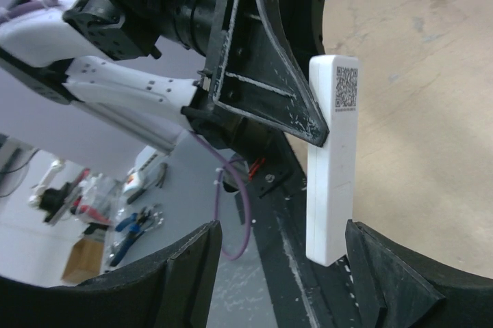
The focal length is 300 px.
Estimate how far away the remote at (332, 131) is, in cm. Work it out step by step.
Physical span ≈ 14.5 cm
Edges: (330, 264), (334, 55)
Span in the image = √((334 - 330)² + (264 - 55)²) = 209 px
Depth = focal length × physical span / span in the image = 300 × 14.5 / 209 = 20.8 cm
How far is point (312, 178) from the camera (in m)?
0.21
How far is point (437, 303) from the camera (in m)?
0.06
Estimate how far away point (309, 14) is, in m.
0.22
